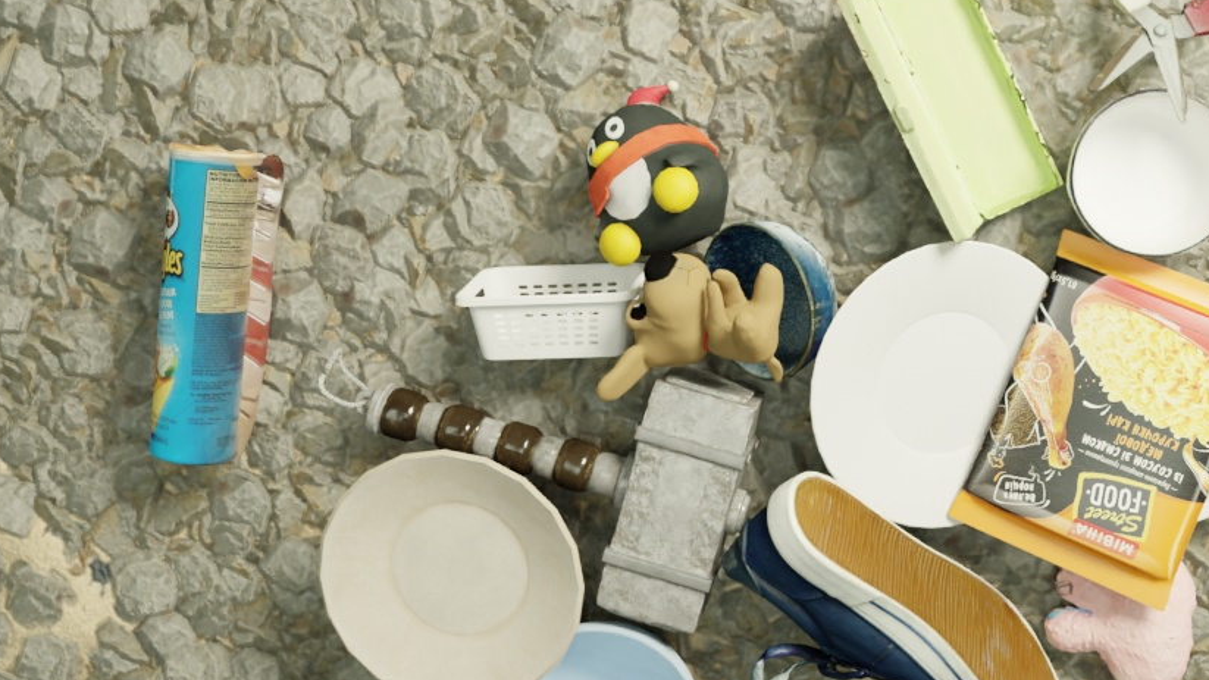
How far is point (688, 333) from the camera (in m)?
0.860
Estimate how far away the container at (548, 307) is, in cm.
97.0
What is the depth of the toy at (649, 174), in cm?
94.6
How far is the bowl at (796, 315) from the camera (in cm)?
95.5
